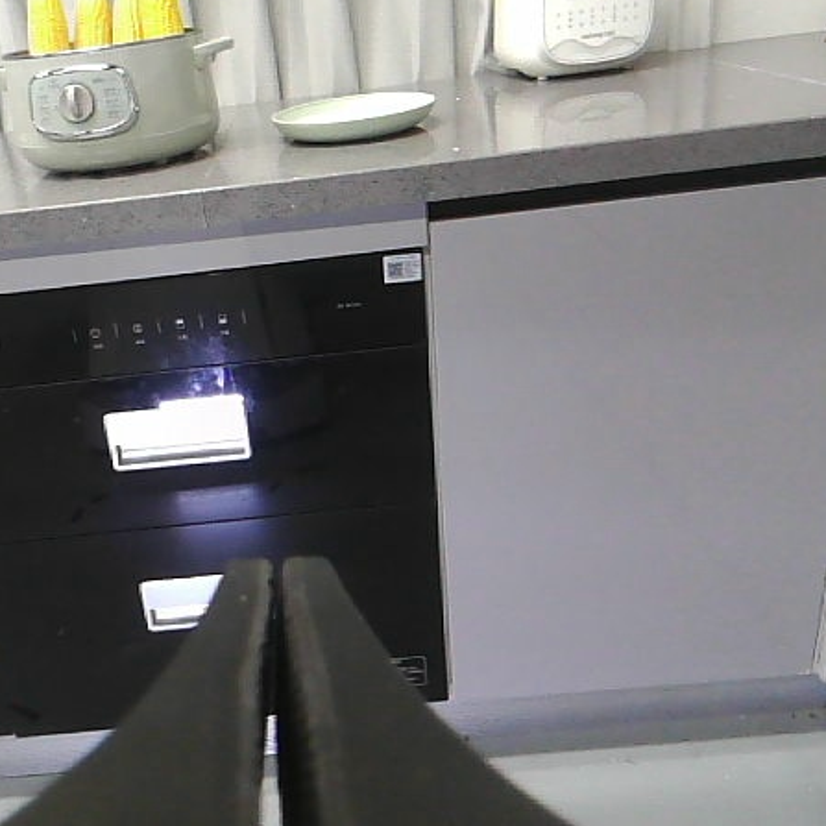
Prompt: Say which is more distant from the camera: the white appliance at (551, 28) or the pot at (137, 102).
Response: The white appliance

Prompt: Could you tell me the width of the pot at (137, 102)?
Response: 0.134 m

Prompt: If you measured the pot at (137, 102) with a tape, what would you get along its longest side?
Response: 0.256 m

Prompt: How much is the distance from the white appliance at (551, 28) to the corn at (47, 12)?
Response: 0.664 m

